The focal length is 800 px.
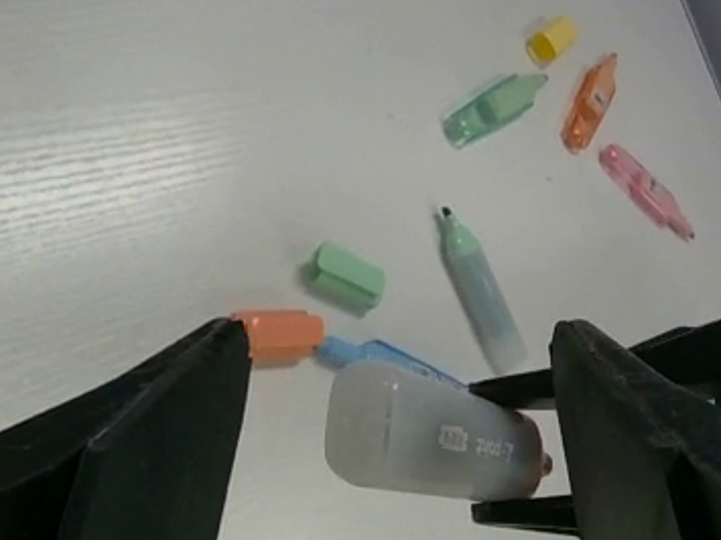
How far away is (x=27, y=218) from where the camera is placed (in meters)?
0.34

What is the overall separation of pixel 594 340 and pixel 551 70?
49.4cm

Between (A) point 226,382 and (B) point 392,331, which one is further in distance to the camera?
(B) point 392,331

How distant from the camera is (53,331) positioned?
333mm

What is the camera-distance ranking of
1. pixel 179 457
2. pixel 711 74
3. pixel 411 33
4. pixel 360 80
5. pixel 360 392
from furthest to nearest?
1. pixel 711 74
2. pixel 411 33
3. pixel 360 80
4. pixel 360 392
5. pixel 179 457

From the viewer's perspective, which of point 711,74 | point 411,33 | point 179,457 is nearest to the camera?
point 179,457

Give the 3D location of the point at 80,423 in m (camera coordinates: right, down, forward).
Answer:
(-0.033, 0.018, 0.097)

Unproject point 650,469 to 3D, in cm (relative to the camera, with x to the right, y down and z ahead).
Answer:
(3.0, 2.1, 8.0)

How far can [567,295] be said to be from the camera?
0.53m

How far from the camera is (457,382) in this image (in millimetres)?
440

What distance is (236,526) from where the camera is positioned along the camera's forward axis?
1.176ft

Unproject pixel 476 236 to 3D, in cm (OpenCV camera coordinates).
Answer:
(7.2, -2.1, 49.1)

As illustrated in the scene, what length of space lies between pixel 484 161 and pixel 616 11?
0.823 ft

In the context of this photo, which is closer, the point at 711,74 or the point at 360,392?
the point at 360,392

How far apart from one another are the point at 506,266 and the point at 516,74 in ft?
0.49

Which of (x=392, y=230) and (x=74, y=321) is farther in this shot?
(x=392, y=230)

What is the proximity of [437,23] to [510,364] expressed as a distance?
0.23m

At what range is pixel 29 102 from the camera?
13.76 inches

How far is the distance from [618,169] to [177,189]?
35.7 cm

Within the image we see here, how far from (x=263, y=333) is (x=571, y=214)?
27.4 cm

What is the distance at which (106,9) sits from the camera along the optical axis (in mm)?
381

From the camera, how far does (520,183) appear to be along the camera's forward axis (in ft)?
1.73

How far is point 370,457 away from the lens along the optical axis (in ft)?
0.51
